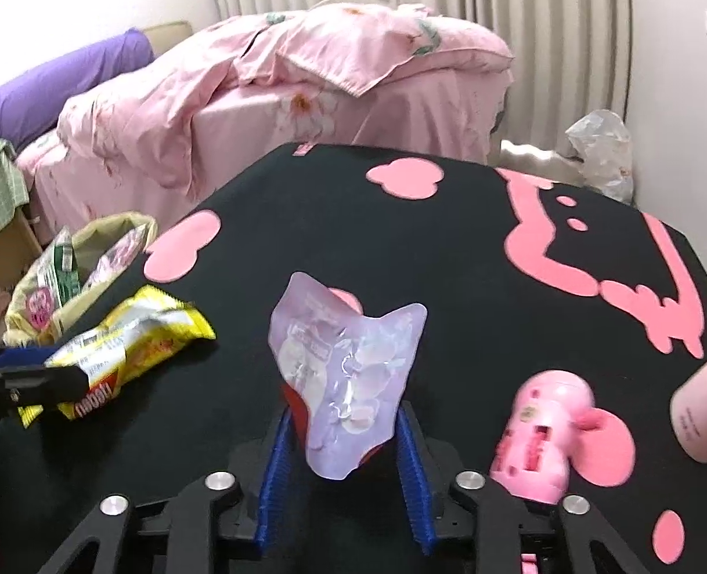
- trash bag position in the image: x=132, y=221
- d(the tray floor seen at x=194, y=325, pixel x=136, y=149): not in the image
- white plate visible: no
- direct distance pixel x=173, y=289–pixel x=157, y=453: 4.8 inches
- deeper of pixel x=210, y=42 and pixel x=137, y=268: pixel x=210, y=42
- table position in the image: x=458, y=258
